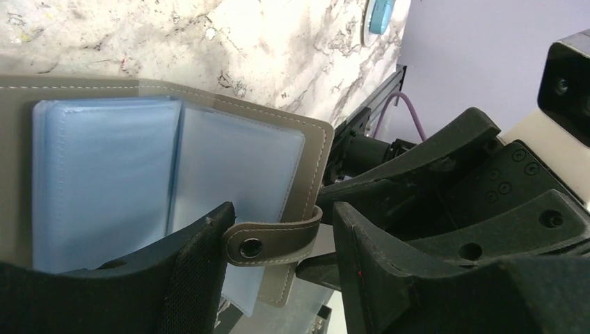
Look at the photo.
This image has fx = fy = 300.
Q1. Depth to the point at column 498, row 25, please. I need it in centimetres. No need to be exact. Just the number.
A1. 51

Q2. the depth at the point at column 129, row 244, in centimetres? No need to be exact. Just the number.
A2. 14

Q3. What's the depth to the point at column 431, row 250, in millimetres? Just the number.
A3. 140

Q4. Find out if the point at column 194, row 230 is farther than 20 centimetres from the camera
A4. No

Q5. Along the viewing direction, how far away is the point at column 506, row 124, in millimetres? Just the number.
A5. 585

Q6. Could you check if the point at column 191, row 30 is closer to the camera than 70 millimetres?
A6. No

